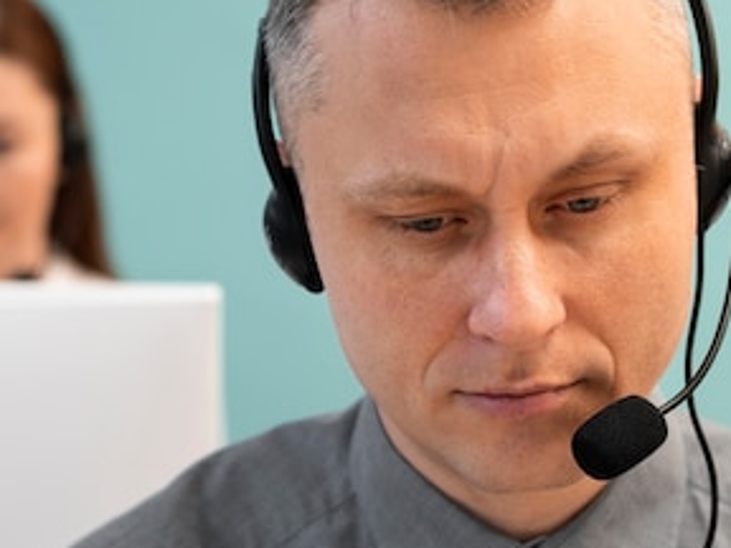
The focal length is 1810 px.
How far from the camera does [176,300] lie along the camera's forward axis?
1061mm

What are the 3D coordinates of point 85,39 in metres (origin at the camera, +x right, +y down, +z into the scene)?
(-0.53, -0.44, 3.40)

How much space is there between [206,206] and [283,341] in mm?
292

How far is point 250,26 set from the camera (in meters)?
3.42

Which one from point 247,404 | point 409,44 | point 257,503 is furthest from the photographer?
point 247,404

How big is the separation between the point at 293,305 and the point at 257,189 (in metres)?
0.23

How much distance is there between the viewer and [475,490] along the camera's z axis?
108cm

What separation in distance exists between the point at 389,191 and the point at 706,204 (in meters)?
0.21

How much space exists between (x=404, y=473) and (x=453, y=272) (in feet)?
0.62

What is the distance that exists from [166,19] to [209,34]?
0.28ft

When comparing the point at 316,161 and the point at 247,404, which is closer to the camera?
the point at 316,161

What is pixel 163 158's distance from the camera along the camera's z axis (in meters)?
3.41

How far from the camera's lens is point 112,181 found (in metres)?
3.42

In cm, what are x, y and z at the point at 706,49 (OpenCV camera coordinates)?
(19, -12, 101)

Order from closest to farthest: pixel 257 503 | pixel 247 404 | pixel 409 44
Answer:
pixel 409 44 < pixel 257 503 < pixel 247 404

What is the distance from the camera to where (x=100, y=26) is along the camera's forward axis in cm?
340

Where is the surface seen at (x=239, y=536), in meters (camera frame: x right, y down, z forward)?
(-0.08, 0.16, 1.12)

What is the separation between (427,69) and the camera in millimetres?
934

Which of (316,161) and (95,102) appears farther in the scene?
(95,102)

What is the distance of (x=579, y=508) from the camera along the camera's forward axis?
1083 mm

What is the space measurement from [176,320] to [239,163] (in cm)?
237

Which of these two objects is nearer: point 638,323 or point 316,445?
point 638,323

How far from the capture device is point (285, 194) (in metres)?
1.05
